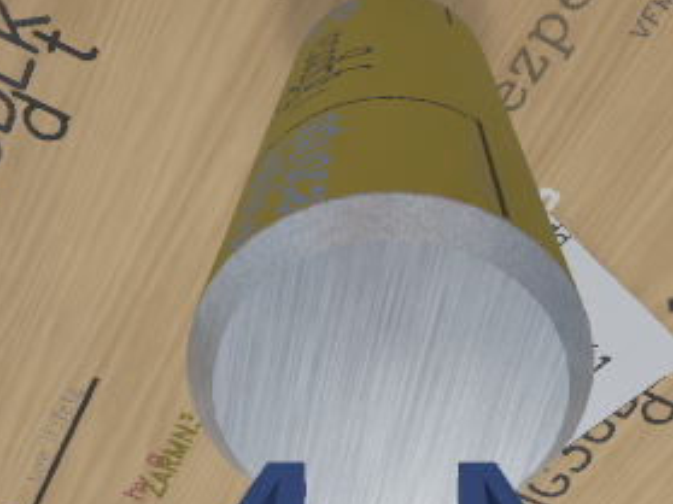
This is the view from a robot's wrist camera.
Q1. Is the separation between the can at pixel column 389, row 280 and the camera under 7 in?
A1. yes

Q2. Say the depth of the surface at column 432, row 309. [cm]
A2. It's 9.9 cm away.

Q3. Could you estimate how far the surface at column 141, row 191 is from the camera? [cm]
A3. Looks like 24.3 cm.

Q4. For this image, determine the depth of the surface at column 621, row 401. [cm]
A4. 26.7 cm or so.

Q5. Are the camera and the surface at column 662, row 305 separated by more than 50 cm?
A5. no

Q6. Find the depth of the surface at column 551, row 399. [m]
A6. I'd say 0.104 m.

